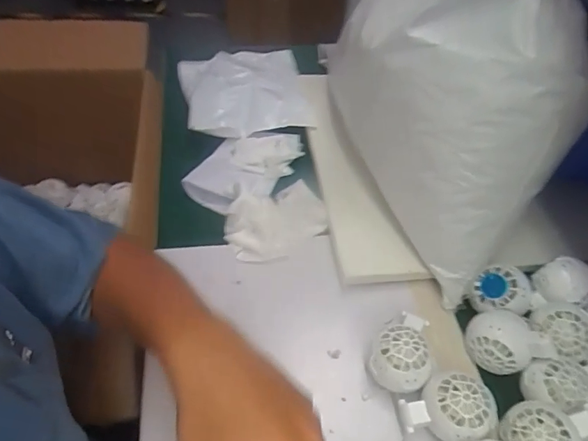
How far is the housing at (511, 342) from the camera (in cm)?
46.0
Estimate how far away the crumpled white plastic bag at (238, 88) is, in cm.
72.5
